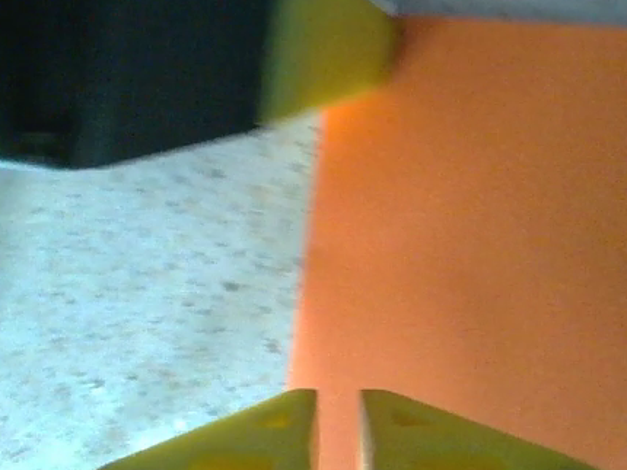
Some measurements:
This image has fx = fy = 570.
Tell me the gap between the fingertips and the sheet located at (518, 244). Use centimeters. Leave out the unit.
Answer: 6.2
